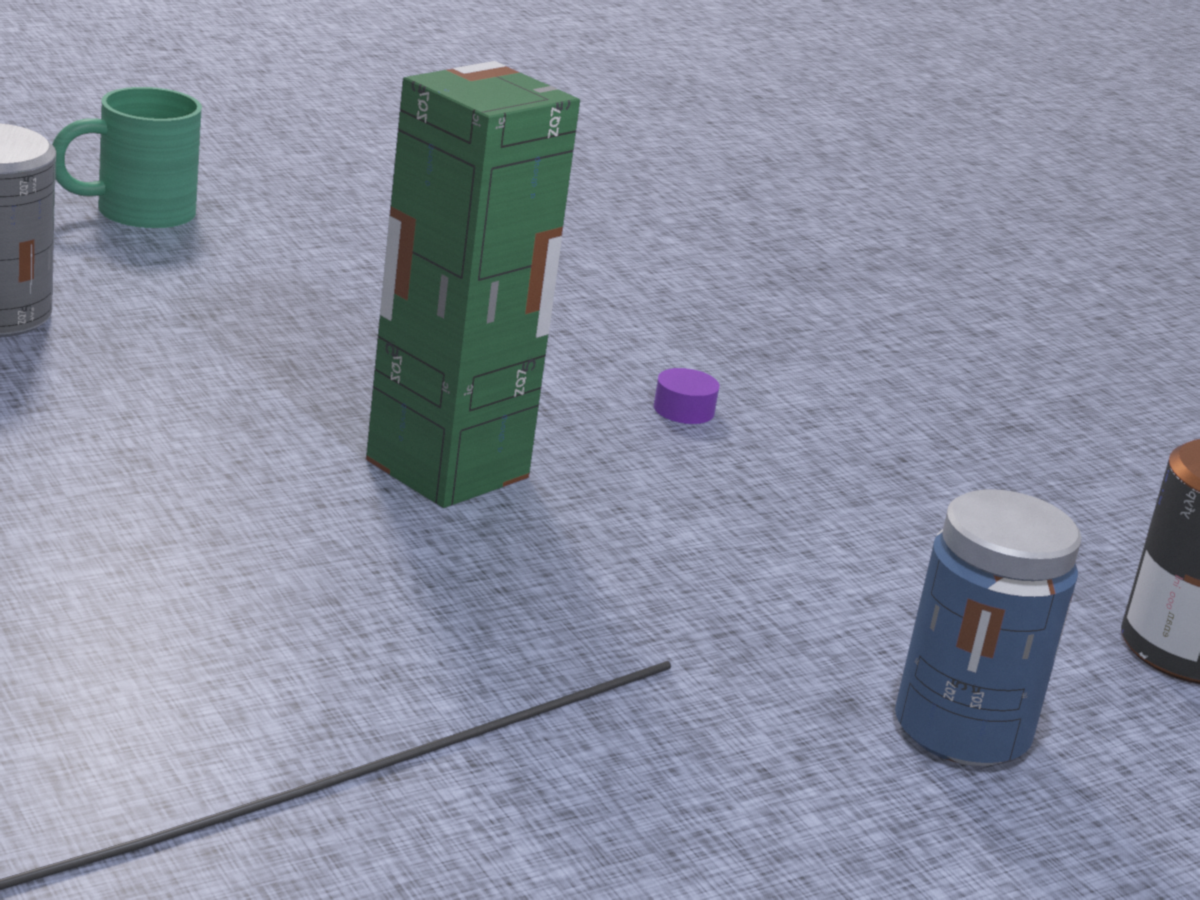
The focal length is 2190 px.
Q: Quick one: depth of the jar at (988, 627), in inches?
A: About 39.2 inches.
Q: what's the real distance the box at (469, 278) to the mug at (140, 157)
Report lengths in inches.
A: About 16.4 inches.
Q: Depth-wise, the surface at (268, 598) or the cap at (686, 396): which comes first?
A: The surface at (268, 598).
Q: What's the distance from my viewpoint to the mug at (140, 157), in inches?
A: About 57.1 inches.
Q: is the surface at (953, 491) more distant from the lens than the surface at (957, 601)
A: Yes.
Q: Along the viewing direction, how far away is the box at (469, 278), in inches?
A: About 44.3 inches.
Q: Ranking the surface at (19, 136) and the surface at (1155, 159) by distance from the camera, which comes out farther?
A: The surface at (1155, 159).
